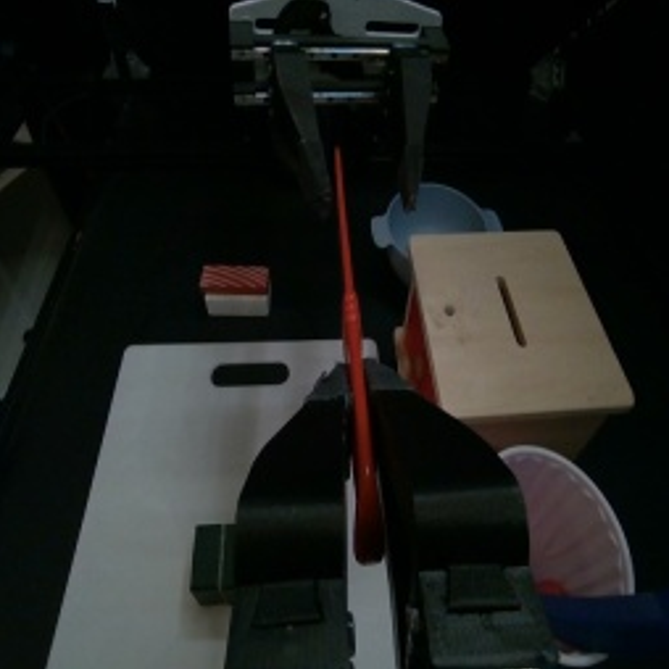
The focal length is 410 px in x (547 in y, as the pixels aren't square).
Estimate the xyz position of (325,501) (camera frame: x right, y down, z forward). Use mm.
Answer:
(-2, 23, 74)

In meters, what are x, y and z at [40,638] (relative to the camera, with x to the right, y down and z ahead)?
(-0.223, 0.173, 0.311)

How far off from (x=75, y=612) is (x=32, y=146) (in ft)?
1.66

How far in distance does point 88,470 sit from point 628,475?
1.682ft

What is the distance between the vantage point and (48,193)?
56.8 cm

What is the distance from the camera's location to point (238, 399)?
1.368ft

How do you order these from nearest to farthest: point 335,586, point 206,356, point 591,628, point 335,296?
point 335,586 → point 591,628 → point 206,356 → point 335,296

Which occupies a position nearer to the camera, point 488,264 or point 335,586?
point 335,586

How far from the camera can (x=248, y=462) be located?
0.39 m

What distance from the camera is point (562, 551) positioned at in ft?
1.01

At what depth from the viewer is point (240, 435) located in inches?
15.69

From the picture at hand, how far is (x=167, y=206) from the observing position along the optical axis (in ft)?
1.83

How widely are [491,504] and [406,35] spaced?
0.22 meters

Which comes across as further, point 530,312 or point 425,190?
point 425,190

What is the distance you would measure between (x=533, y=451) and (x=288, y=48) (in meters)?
0.26

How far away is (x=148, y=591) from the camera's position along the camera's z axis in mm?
329

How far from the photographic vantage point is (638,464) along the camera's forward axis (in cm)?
40.1
